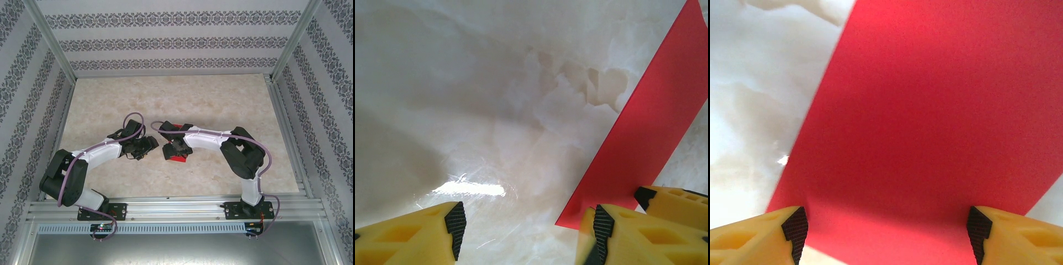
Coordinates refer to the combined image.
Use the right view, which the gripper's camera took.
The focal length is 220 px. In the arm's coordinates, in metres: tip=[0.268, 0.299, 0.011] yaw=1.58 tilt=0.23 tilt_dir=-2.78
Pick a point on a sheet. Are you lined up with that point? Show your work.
Sheet: pixel (931, 122)
Where the gripper would land: (888, 214)
Offset right in the image ≈ 0.016 m
Offset up in the image ≈ 0.042 m
Image right, in the arm's axes = (cos(yaw), sin(yaw)) = (cos(1.58), sin(1.58)) = (-0.009, 1.000)
Image up, in the arm's axes = (-sin(yaw), cos(yaw)) = (-1.000, -0.009)
Move = offset right × image right + offset up × image up = 0.016 × (-0.009, 1.000) + 0.042 × (-1.000, -0.009) = (-0.042, 0.016) m
Target = tip + move = (0.268, 0.299) + (-0.042, 0.016) = (0.226, 0.315) m
Length of the move = √((-0.042)² + 0.016²) = 0.045 m
Lined up (within 0.02 m)? 0.045 ≥ 0.02, so no
